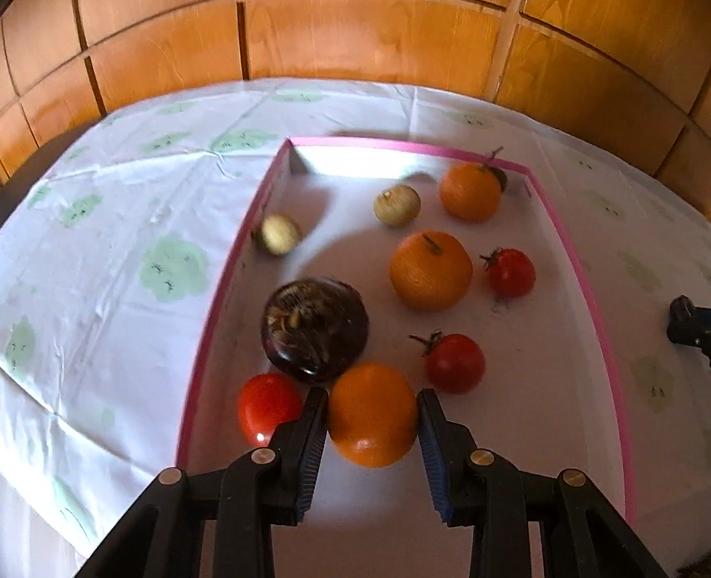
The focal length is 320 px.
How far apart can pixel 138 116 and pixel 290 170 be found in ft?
1.21

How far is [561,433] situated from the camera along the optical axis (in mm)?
122

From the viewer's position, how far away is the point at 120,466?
0.10 metres

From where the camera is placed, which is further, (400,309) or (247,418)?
(400,309)

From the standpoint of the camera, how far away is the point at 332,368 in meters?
0.12

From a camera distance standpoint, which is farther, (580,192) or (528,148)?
(528,148)

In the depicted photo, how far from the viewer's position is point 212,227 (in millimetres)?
197

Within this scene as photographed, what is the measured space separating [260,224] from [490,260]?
0.13 metres

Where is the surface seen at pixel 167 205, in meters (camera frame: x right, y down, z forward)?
(-0.151, -0.069, 0.214)

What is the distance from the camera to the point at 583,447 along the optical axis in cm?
11.7

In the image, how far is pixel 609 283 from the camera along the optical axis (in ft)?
0.63

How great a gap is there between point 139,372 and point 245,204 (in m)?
0.13

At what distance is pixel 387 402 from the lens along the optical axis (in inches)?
3.79

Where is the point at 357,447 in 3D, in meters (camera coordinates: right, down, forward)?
(0.000, 0.051, 0.092)

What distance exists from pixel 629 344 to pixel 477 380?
0.489 ft

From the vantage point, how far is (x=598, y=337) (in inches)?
4.94

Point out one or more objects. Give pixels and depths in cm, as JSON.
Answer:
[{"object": "orange", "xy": [372, 415], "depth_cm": 9.4}, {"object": "big dark purple fruit", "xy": [315, 328], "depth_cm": 12.4}, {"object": "pink tray", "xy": [593, 316], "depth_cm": 13.3}, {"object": "red tomato", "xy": [268, 407], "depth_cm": 10.4}]

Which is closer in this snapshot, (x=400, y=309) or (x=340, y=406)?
(x=340, y=406)
